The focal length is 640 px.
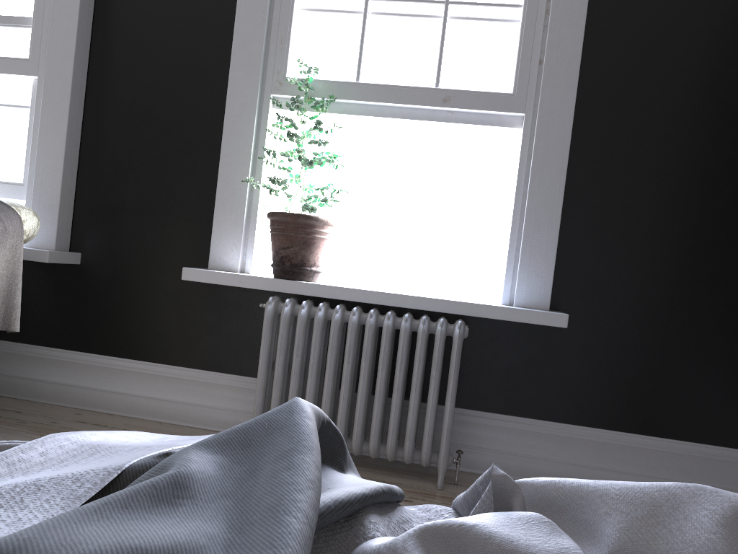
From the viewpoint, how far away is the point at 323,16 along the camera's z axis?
346 centimetres

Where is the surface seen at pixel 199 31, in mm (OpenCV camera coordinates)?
(-972, -1479, 3661)

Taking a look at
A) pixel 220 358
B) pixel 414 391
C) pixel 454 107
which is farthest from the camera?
pixel 220 358

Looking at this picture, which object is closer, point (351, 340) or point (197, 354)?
point (351, 340)

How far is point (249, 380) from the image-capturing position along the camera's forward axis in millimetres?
3637

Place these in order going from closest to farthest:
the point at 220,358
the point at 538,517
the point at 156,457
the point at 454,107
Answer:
1. the point at 538,517
2. the point at 156,457
3. the point at 454,107
4. the point at 220,358

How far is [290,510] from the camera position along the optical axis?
63cm

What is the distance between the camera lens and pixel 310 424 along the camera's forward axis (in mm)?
844

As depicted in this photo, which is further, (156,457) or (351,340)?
(351,340)

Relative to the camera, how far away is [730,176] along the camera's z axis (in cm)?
323

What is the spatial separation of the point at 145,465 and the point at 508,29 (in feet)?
10.2

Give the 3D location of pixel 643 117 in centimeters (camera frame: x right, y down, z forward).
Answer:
(142, -89, 330)

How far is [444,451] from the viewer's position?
309 centimetres

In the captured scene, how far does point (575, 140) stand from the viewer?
335 centimetres

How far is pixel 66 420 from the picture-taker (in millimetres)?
3493

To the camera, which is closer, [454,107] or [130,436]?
[130,436]

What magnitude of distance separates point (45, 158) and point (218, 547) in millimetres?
3670

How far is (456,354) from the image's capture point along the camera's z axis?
3.07m

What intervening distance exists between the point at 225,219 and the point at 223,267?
0.86 feet

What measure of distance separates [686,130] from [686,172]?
209 mm

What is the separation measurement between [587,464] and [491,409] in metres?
0.56

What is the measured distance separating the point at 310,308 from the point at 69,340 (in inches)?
63.0

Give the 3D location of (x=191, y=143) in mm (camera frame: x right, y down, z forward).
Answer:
(-1023, -843, 3678)
